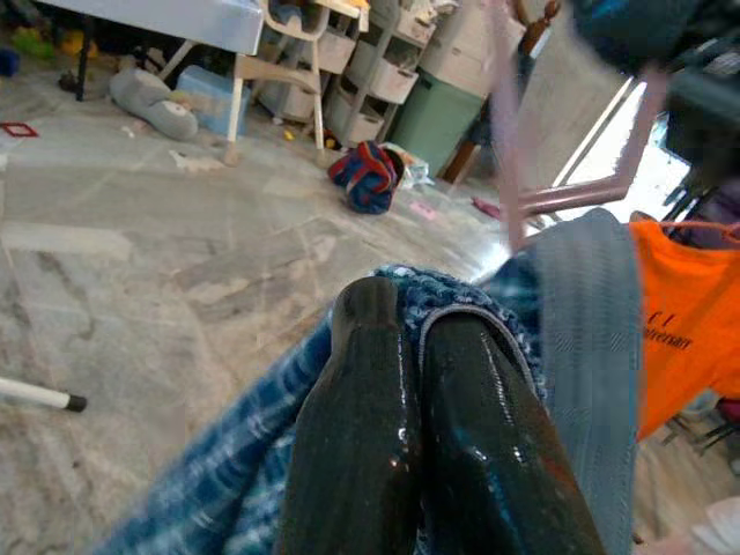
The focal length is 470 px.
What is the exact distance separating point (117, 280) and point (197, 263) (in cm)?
21.5

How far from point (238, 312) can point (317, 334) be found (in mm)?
1117

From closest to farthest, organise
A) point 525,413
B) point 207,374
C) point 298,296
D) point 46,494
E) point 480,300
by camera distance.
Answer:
point 525,413
point 480,300
point 46,494
point 207,374
point 298,296

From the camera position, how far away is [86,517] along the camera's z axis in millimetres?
707

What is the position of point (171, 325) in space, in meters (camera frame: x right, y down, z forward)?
(-0.455, 0.109, 1.048)

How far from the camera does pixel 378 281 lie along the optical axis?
85 mm

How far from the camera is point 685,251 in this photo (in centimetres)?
60.0

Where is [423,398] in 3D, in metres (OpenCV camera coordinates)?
(0.007, 0.017, 0.068)

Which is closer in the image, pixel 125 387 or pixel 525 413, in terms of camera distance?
pixel 525 413

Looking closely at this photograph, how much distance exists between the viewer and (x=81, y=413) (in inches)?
32.28

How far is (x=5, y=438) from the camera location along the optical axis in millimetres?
746

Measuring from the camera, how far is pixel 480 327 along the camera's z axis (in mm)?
74

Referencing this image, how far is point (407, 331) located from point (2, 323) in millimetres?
1076

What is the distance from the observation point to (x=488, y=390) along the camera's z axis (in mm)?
62

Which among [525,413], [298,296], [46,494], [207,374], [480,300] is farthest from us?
[298,296]

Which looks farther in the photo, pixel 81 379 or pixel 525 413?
pixel 81 379

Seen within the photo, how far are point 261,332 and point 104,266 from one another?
396 millimetres

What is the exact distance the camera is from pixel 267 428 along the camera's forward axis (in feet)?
0.385

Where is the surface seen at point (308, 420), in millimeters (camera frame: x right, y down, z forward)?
(-9, 19, 62)

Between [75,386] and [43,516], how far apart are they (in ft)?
0.747

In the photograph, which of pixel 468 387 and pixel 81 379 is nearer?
pixel 468 387

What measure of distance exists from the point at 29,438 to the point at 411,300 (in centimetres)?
91.9

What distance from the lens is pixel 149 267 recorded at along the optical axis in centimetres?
116.0
